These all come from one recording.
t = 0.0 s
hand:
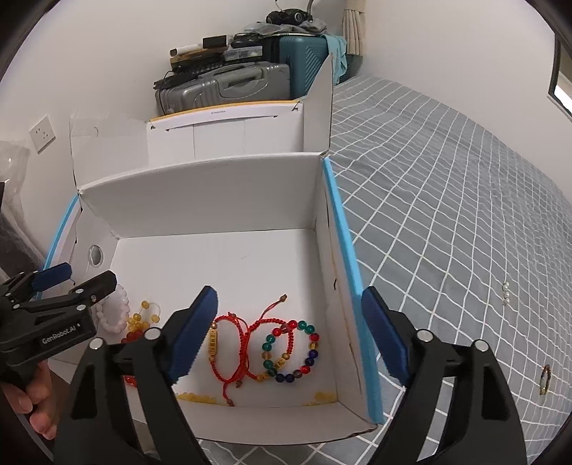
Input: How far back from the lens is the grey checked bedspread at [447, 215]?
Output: Roughly 358 mm.
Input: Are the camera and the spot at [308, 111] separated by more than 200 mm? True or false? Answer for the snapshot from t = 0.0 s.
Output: true
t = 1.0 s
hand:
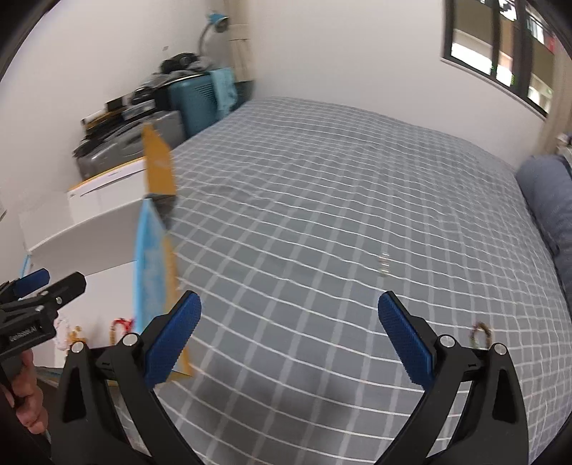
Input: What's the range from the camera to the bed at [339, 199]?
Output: About 498 mm from the camera.
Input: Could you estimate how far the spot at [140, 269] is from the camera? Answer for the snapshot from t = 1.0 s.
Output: Close to 192 mm.
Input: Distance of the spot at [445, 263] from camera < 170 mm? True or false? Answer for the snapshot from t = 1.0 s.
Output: false
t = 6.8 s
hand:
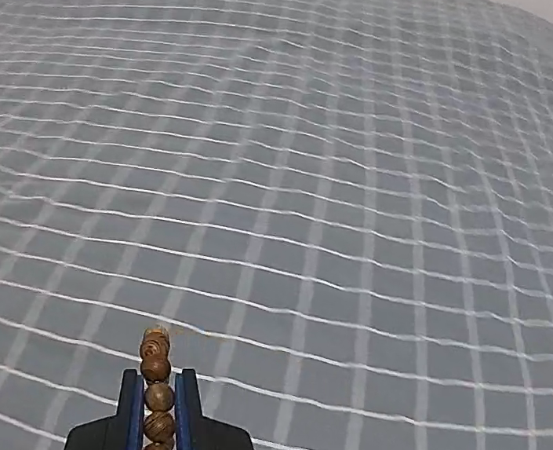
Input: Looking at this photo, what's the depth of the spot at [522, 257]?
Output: Close to 463 mm.
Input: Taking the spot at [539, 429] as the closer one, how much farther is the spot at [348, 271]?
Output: Around 98 mm deeper.
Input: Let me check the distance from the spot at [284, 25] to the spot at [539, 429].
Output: approx 701 mm
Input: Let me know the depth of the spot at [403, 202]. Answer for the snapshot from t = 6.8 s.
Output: Around 499 mm.
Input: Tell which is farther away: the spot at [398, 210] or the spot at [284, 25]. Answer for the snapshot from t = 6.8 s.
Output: I'd go with the spot at [284, 25].
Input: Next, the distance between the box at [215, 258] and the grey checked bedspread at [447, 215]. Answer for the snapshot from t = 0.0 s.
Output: approx 423 mm
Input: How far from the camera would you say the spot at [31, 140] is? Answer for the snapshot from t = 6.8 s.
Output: The depth is 506 mm.
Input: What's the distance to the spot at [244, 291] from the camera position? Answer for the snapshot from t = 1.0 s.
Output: Close to 316 mm.
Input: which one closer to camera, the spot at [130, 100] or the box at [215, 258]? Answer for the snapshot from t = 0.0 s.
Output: the box at [215, 258]
